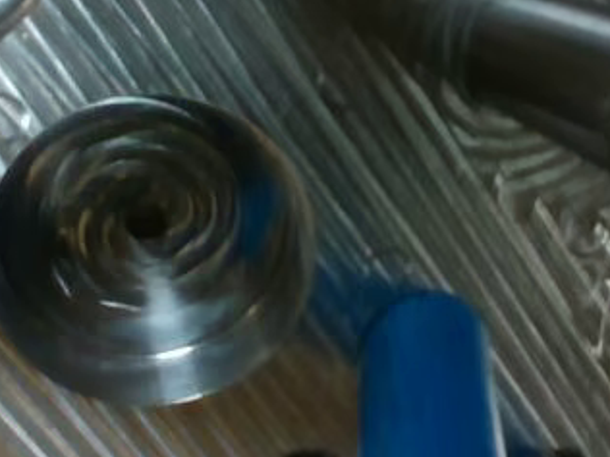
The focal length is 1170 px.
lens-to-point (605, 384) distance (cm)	16.6
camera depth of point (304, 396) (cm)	15.6
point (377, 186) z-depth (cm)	14.9
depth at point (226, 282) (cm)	15.1
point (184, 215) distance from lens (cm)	14.6
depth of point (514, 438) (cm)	16.6
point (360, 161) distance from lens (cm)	14.7
